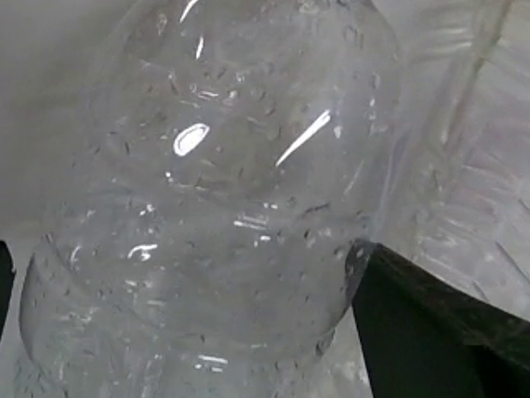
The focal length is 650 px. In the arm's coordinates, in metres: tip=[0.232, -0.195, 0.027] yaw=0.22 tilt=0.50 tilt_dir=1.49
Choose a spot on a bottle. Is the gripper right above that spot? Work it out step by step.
Bottle: at (185, 291)
Where the gripper would land: (177, 254)
Error right in the image ≈ 0.002 m
Error up in the image ≈ -0.007 m
Image right, in the arm's axes = (cos(yaw), sin(yaw)) = (cos(0.22), sin(0.22)) = (0.976, 0.218)
Image up, in the arm's axes = (-sin(yaw), cos(yaw)) = (-0.218, 0.976)
Move = error right · image right + error up · image up = 0.002 · (0.976, 0.218) + (-0.007) · (-0.218, 0.976) = (0.003, -0.006) m
New position = tip + move = (0.232, -0.195) + (0.003, -0.006) = (0.235, -0.201) m
Distance to move = √(0.003² + (-0.006)²) = 0.007 m
Lined up (within 0.02 m)? 0.007 < 0.02, so yes
